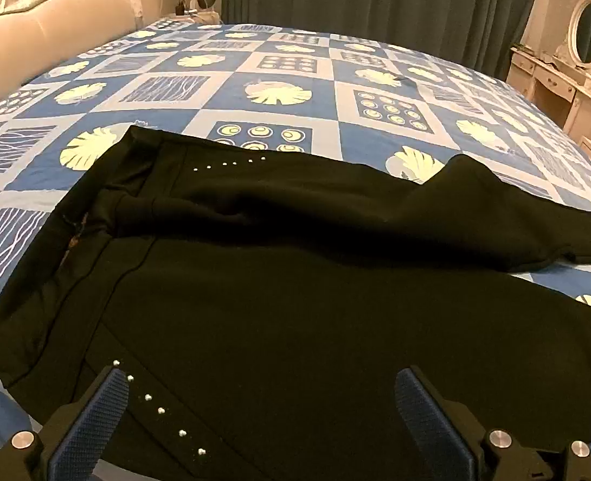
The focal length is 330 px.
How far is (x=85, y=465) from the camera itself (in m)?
0.061

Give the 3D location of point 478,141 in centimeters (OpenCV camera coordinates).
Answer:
(36.6, -20.3, 56.7)

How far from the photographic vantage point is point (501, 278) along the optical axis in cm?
28.7

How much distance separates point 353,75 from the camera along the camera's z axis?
29.28 inches

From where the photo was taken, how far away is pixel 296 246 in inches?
10.87

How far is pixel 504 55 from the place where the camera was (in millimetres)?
2200

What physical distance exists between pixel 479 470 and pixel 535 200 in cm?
50.7

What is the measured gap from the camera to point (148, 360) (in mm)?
185

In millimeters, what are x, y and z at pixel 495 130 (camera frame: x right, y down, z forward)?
(483, -274, 658)

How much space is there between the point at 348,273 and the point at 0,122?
30.48 inches

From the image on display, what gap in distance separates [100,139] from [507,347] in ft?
1.831

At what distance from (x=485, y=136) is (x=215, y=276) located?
641 millimetres

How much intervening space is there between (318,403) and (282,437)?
1.24 inches

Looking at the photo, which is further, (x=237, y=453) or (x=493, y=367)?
(x=493, y=367)

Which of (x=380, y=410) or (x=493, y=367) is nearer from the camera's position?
(x=380, y=410)

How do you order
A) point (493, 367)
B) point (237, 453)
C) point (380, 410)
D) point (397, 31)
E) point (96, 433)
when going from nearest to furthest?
point (96, 433) < point (237, 453) < point (380, 410) < point (493, 367) < point (397, 31)

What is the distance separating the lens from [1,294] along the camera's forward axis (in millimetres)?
184

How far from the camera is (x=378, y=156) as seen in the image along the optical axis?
1.427ft

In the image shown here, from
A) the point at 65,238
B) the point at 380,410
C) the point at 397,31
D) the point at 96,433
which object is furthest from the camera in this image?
the point at 397,31

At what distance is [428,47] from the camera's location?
2.392m

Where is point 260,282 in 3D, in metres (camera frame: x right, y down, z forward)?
(-0.026, 0.031, 0.246)

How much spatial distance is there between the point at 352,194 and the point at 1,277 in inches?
13.58

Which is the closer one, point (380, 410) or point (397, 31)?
point (380, 410)
